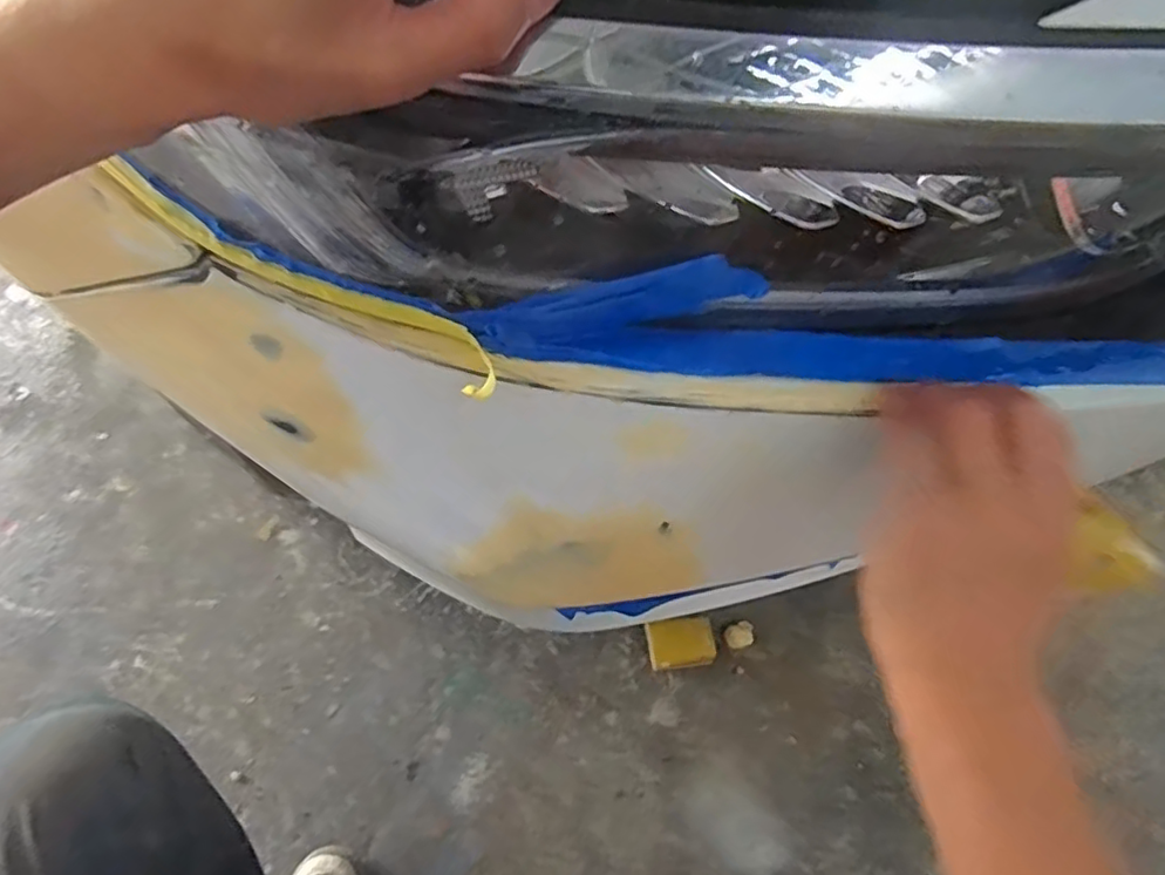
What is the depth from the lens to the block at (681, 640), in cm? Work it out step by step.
Edge pixels: (647, 647), (715, 637)
Actual span parallel to the image plane ~ 8.3 cm
Span in pixels = sqrt((715 - 647)**2 + (647 - 637)**2) = 69 px
Focal length ~ 690 px
Depth = focal length * actual span / span in pixels = 690 * 8.3 / 69 = 83.0 cm
